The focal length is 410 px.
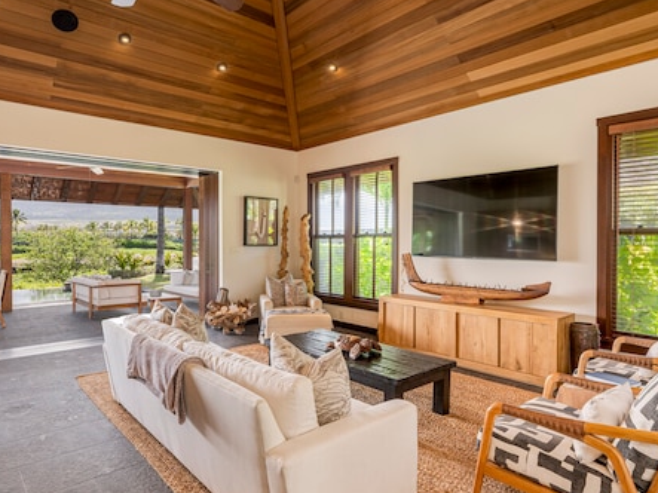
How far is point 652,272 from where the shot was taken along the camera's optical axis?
13.2 feet

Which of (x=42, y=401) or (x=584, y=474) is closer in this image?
(x=584, y=474)

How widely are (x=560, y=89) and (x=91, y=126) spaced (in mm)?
5447

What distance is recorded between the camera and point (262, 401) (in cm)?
171

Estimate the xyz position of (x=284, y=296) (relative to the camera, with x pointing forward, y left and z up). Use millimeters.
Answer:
(6036, 674, -728)

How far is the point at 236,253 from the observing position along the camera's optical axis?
663 centimetres

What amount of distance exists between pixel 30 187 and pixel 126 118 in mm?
5367

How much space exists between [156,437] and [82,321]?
488cm

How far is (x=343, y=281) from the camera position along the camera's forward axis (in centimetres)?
670

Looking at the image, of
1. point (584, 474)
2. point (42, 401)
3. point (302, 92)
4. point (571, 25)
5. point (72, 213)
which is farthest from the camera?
point (72, 213)

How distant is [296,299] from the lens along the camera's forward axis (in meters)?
6.00

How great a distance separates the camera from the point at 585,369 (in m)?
3.34

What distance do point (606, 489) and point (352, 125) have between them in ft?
17.2

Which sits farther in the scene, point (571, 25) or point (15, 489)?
point (571, 25)

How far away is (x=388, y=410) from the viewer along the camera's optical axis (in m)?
2.09

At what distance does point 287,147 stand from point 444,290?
3730 mm

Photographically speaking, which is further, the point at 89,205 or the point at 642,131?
the point at 89,205

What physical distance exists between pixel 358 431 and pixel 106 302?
6.62 m

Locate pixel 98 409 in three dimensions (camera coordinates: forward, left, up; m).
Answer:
(3.26, 1.90, -1.34)

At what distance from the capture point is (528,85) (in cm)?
465

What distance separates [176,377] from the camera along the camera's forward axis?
2100 millimetres

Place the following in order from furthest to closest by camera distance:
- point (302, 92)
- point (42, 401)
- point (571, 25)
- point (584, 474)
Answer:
point (302, 92)
point (571, 25)
point (42, 401)
point (584, 474)

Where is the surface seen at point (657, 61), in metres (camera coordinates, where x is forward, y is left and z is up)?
(3.95, -2.89, 1.65)
